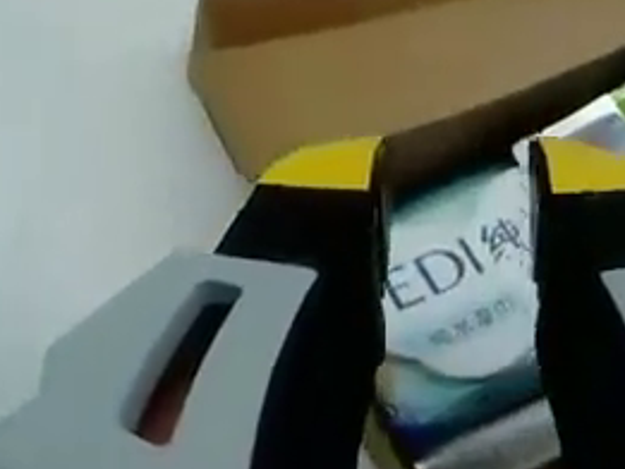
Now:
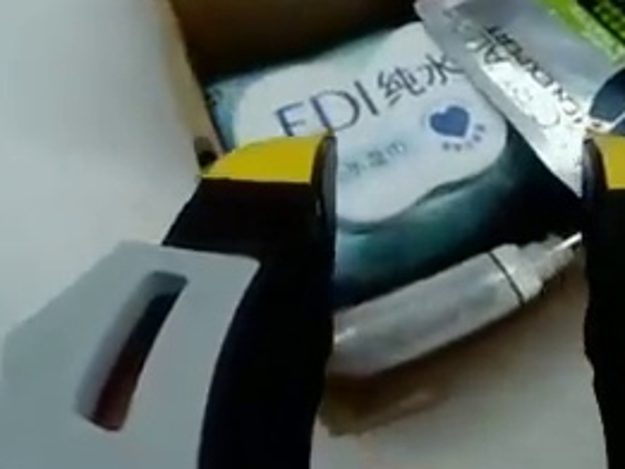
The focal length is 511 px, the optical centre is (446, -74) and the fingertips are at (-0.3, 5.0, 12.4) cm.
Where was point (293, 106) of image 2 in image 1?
[396, 269]
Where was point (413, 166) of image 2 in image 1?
[520, 322]
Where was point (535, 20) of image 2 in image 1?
out of view
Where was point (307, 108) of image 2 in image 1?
[410, 271]
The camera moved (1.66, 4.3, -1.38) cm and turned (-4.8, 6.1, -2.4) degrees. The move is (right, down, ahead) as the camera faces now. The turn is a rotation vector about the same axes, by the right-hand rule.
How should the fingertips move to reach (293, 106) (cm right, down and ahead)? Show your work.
Same point in image 1: (396, 269)
Lens distortion: too large to triangulate
Depth by eye ≈ 17.5 cm
Right of the camera ≈ -5.7 cm
Down from the camera ≈ 6.7 cm
From the fingertips = (right, down, depth) − fingertips = (-5.7, 6.7, 17.5) − (-0.3, 5.0, 12.4) = (-5.4, 1.7, 5.1) cm
Would the fingertips close on that exact spot? no
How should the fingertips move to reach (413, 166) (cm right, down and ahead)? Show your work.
Same point in image 1: (520, 322)
Lens distortion: too large to triangulate
Depth by eye ≈ 16.5 cm
Right of the camera ≈ -1.2 cm
Down from the camera ≈ 8.4 cm
From the fingertips = (right, down, depth) − fingertips = (-1.2, 8.4, 16.5) − (-0.3, 5.0, 12.4) = (-0.9, 3.4, 4.1) cm
Would the fingertips close on that exact spot? no
